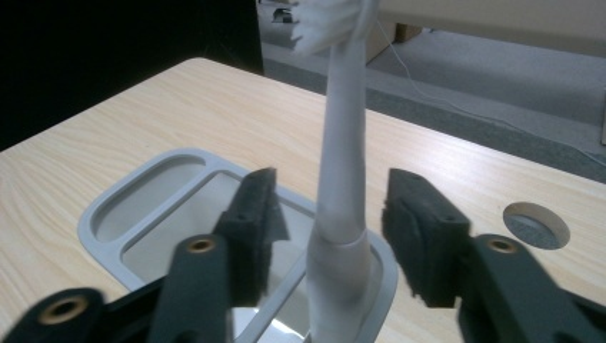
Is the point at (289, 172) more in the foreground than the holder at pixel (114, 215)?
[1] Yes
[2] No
2

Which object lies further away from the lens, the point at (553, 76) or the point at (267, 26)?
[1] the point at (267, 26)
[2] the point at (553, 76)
1

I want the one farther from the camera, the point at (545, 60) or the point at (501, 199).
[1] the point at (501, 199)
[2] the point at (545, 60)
2

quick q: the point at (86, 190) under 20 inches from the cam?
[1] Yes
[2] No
1

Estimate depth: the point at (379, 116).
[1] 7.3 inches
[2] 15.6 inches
2

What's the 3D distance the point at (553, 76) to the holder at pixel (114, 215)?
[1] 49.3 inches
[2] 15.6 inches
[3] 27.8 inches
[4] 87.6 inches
4

